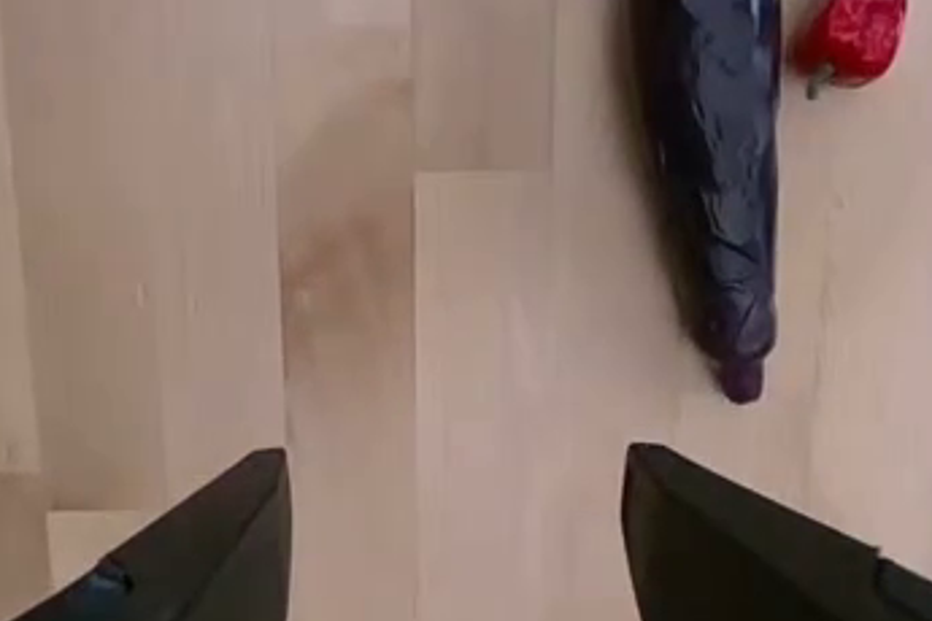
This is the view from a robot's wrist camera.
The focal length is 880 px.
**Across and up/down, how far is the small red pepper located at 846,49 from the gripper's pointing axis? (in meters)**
0.137 m right, then 0.048 m up

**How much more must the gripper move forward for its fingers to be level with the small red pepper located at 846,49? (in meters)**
0.184 m

